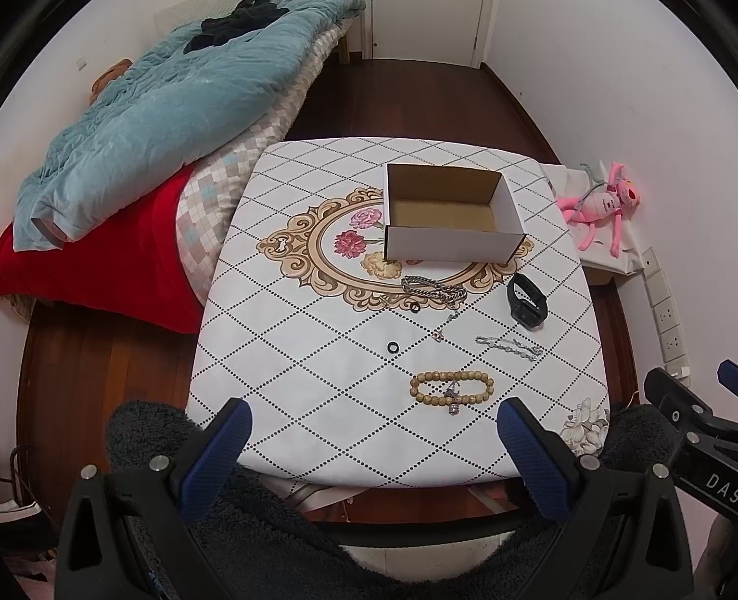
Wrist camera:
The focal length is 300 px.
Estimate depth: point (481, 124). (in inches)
49.5
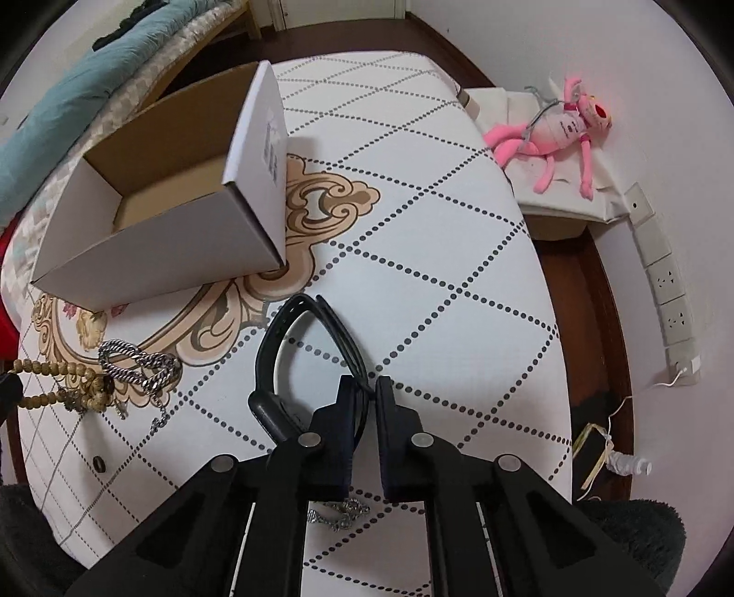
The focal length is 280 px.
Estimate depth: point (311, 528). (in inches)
4.2
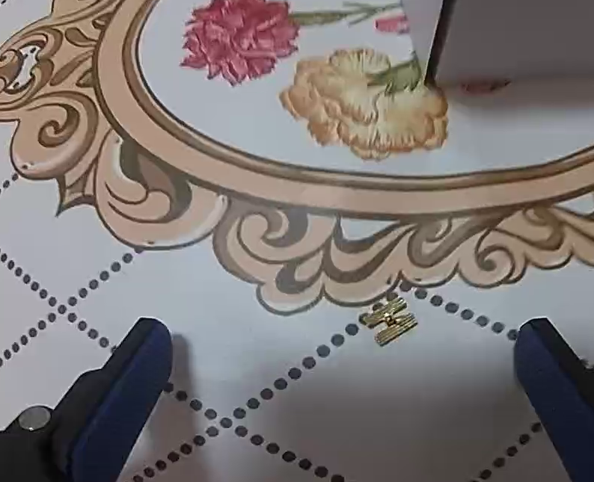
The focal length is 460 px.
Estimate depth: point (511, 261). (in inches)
4.7
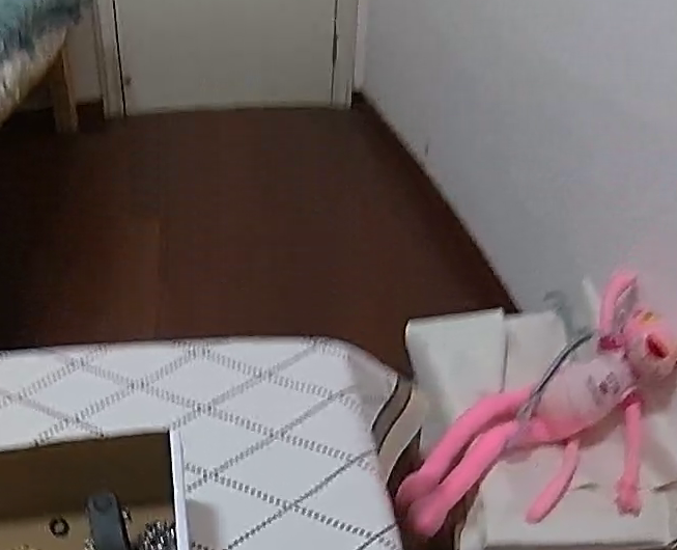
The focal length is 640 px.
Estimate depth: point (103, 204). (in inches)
64.8
